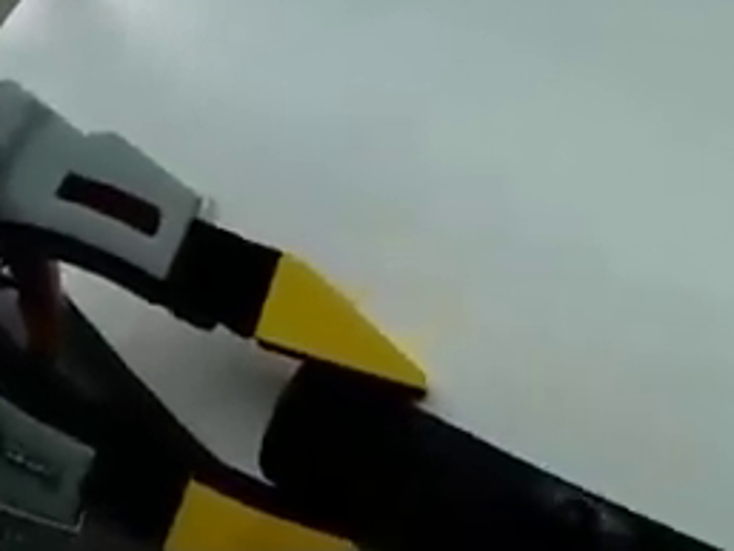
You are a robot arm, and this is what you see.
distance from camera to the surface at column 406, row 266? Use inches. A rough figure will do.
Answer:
7 inches or so.
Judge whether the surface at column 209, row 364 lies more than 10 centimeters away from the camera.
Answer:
yes
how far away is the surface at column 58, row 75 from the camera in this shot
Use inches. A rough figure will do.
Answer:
Its depth is about 15 inches.
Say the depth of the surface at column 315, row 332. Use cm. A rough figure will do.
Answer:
Depth: 14 centimeters.
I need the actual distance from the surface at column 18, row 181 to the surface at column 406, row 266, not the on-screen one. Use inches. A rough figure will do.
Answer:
Close to 4 inches.
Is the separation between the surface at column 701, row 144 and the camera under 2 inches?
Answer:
no
